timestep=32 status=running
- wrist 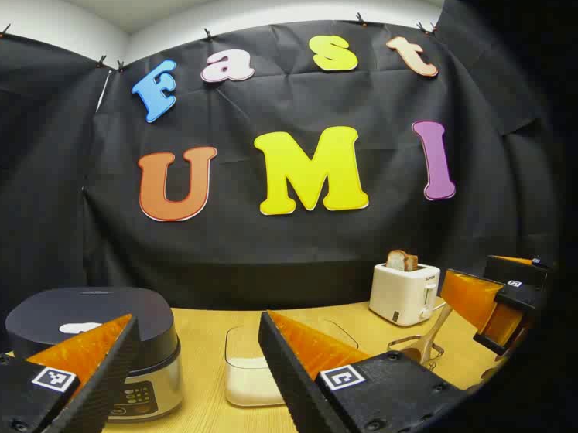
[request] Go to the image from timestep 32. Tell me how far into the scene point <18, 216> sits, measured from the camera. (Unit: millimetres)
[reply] Approx. 451 mm
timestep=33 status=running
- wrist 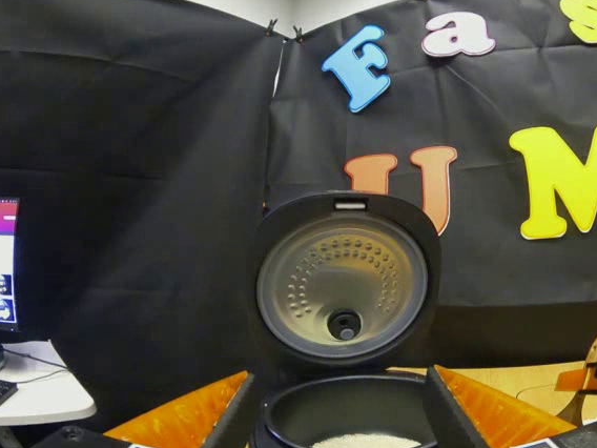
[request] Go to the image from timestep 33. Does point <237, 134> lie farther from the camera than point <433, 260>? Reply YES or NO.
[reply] YES
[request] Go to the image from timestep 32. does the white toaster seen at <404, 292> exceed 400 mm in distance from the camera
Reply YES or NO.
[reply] YES
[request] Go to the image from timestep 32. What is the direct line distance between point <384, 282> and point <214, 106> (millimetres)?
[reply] Approx. 836 mm
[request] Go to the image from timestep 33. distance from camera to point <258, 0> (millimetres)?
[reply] Approx. 1529 mm
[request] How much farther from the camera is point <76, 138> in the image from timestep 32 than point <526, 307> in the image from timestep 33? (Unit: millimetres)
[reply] 114 mm
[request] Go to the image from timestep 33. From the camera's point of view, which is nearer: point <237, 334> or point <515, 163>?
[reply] Point <515, 163>
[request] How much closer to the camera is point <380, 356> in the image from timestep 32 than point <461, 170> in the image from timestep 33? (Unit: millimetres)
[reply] 631 mm
